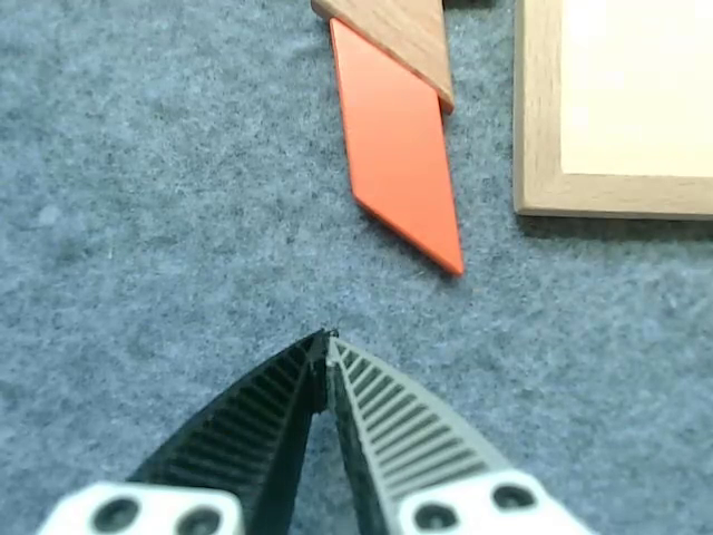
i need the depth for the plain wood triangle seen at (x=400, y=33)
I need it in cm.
Approx. 13.0 centimeters
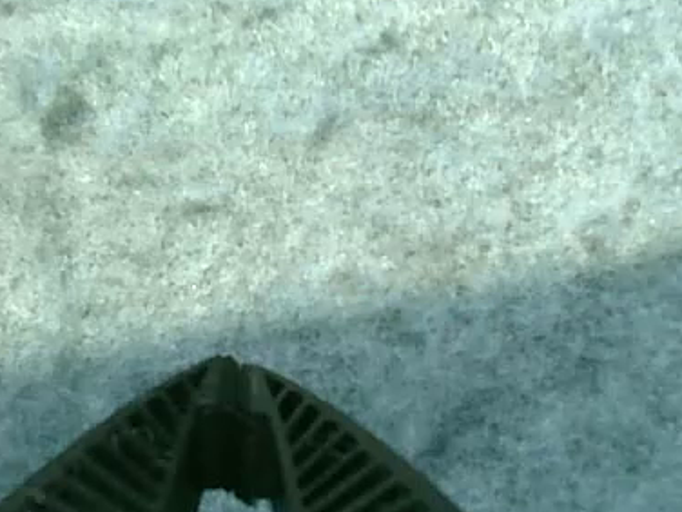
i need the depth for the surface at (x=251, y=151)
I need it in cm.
Approx. 16.0 centimeters
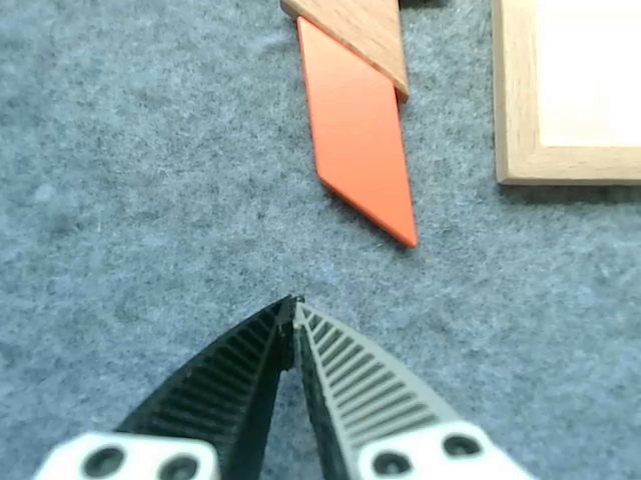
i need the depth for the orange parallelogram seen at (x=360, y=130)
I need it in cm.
Approx. 12.8 centimeters
